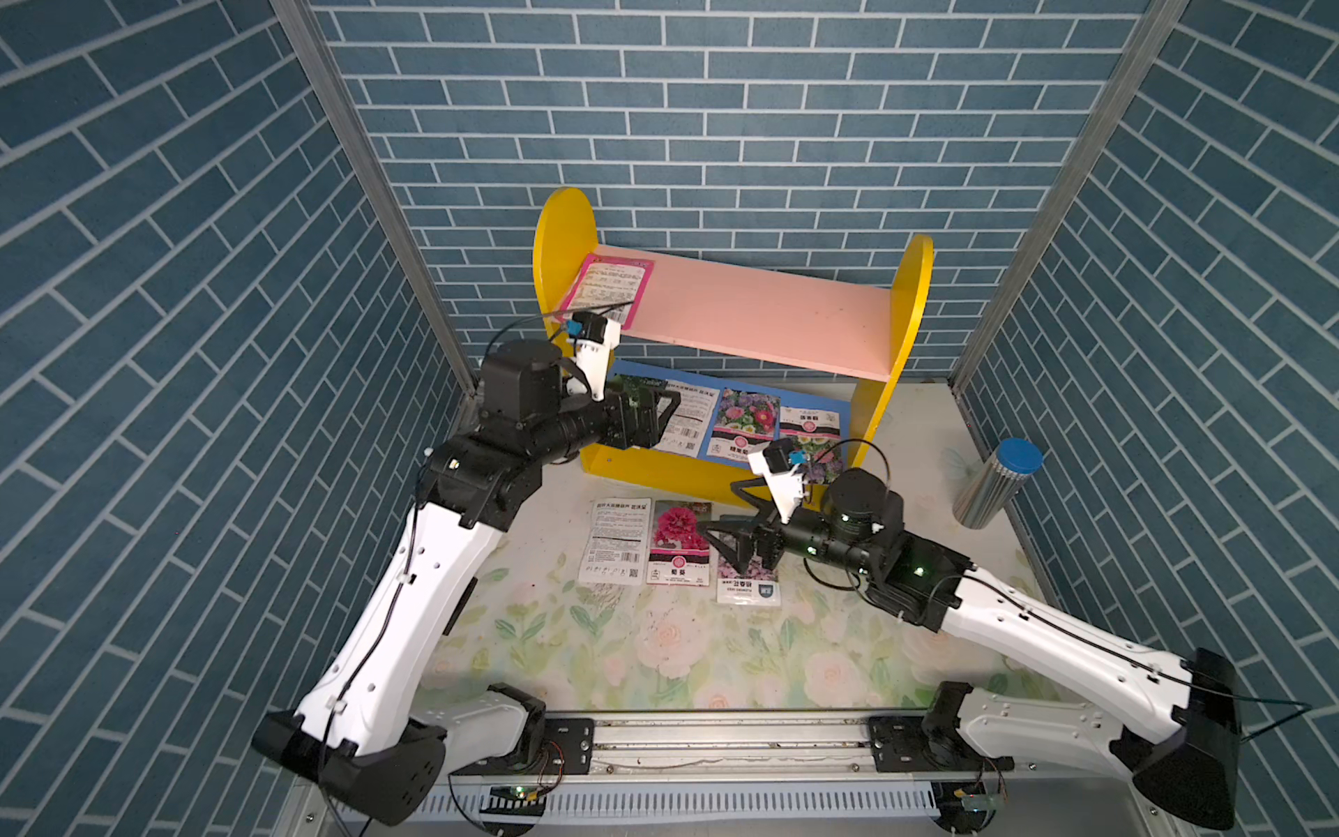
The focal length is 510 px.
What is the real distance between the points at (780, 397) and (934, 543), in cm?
49.6
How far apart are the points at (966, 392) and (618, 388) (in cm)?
98.1
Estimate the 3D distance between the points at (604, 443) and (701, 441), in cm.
37.6
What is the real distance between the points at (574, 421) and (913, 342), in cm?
42.2
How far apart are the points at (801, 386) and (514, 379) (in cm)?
92.5
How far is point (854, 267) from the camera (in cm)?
103.4
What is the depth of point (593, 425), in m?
0.546
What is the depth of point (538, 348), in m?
0.482
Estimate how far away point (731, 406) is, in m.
0.995
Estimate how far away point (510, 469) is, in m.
0.439
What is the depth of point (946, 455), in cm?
110.7
